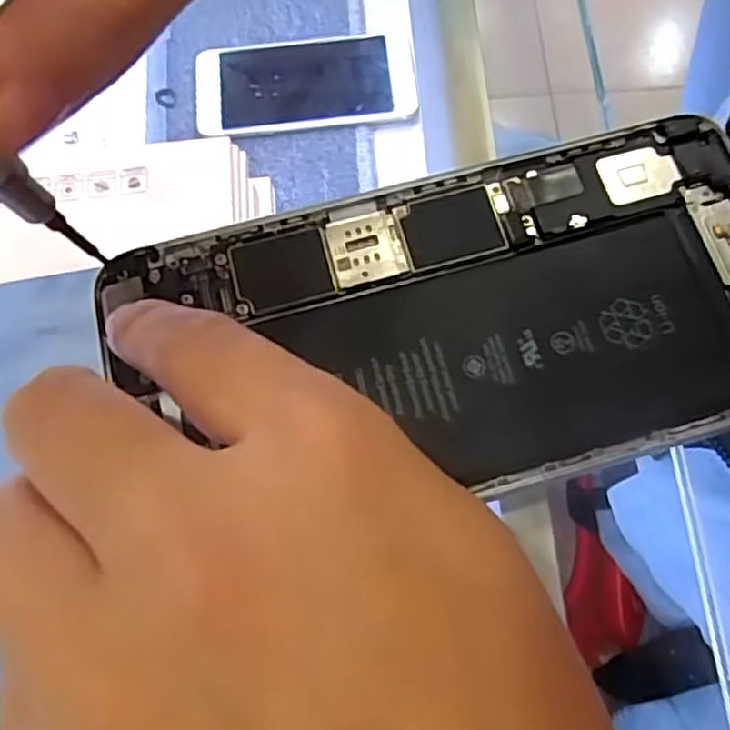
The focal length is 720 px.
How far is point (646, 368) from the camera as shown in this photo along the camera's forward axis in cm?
15.9

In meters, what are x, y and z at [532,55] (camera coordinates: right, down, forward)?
(0.165, -0.307, 0.682)

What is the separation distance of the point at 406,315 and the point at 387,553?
7.8 centimetres

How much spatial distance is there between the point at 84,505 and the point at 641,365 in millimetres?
116

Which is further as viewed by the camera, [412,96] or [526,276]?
[412,96]

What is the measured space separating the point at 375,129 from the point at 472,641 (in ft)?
1.487

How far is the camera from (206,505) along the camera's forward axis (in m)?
0.095

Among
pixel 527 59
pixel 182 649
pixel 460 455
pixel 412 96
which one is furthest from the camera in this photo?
pixel 527 59

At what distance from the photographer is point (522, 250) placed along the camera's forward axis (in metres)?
0.169

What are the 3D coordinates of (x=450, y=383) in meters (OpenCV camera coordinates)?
(0.019, 0.004, 0.160)

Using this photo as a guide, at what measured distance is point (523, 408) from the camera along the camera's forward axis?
6.23 inches

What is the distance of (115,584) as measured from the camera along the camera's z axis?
9.7 cm

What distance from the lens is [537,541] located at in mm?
163

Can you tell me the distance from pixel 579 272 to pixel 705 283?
0.029 meters

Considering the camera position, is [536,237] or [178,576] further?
[536,237]

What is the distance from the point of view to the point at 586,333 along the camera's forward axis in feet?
0.530

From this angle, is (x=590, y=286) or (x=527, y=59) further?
(x=527, y=59)

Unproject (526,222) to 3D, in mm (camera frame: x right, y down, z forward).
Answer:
(39, -35, 171)

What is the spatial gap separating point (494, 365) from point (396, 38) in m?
0.428

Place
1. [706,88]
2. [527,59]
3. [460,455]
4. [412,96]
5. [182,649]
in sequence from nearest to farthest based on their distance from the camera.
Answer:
[182,649]
[460,455]
[706,88]
[412,96]
[527,59]

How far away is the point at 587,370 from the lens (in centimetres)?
15.9

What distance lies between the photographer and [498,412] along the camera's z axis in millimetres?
158

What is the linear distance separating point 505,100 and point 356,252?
605 mm
